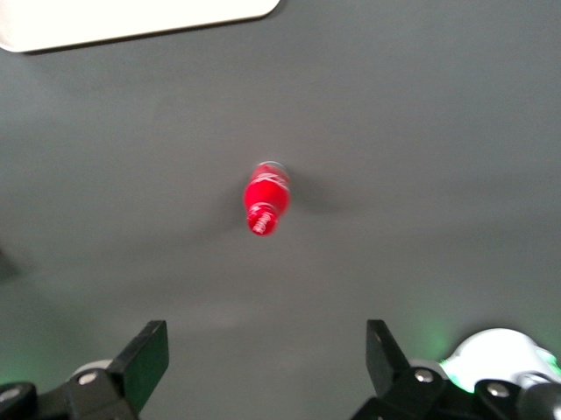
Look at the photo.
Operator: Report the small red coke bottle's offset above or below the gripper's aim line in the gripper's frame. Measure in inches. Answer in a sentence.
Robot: The end-effector-frame vertical offset from the gripper line to the small red coke bottle comes out to 1.7 in up.
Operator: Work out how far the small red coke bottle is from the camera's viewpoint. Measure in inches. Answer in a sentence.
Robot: The scene depth at the small red coke bottle is 14.7 in.
